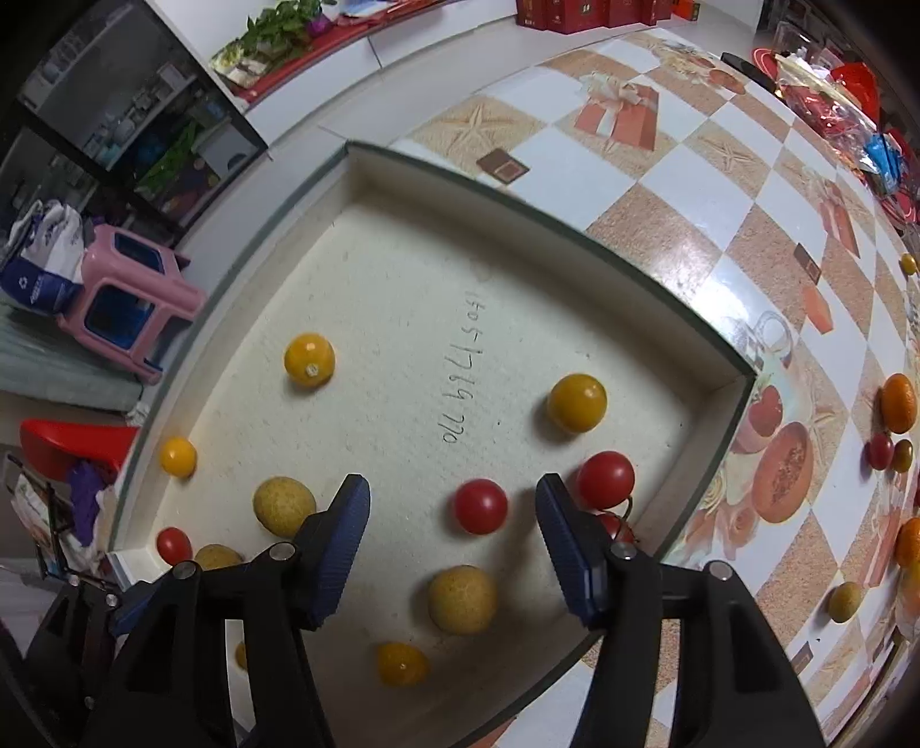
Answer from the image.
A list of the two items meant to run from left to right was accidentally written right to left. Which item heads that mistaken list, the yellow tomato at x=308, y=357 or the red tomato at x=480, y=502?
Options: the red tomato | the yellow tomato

the red tomato

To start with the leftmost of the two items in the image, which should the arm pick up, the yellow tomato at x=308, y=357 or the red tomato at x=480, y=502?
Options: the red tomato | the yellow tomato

the yellow tomato

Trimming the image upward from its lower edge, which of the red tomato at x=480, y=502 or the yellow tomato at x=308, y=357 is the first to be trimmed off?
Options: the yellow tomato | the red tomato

the red tomato

